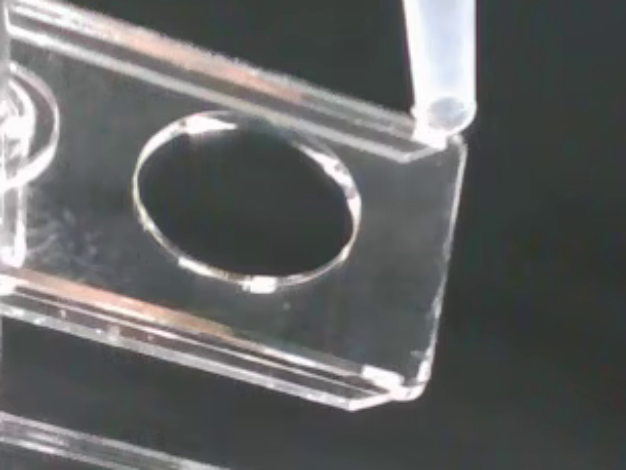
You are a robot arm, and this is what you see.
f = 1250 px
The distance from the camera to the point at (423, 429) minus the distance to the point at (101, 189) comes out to 20.6 centimeters.
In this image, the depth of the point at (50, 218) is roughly 24.6 centimeters.
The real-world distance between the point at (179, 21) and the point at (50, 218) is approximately 34.2 centimeters.
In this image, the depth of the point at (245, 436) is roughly 44.1 centimeters.
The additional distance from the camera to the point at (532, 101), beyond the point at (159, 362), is 13.9 centimeters.
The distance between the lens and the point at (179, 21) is 57.5 centimeters.
